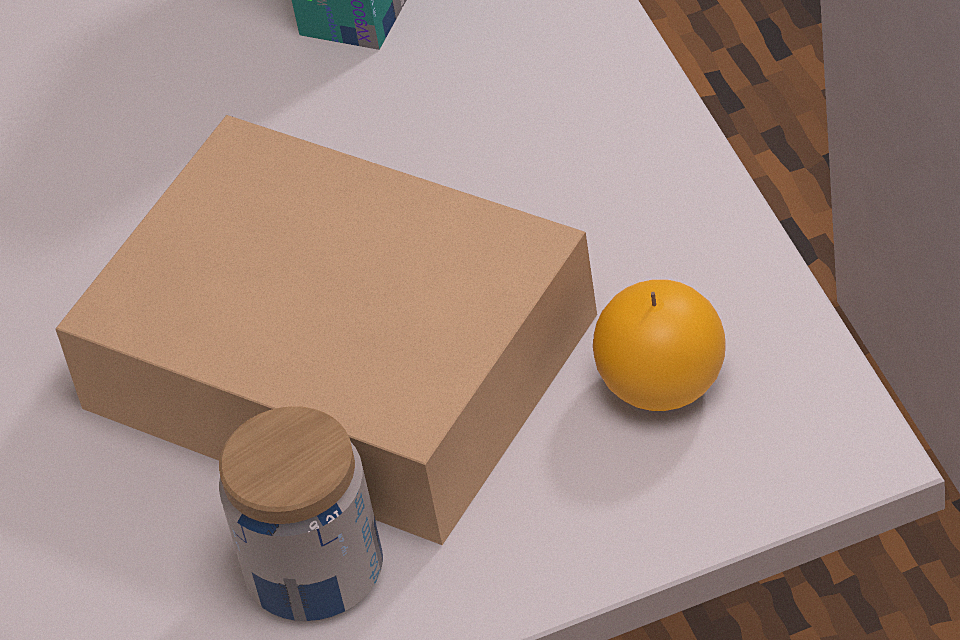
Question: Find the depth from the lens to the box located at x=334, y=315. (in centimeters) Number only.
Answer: 189

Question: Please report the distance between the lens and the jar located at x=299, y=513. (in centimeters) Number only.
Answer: 176

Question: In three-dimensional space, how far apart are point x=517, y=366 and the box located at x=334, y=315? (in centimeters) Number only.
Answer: 11

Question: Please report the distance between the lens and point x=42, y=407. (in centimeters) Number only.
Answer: 197

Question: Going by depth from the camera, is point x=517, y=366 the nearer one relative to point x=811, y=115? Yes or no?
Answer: yes

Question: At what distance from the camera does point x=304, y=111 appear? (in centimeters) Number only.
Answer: 212

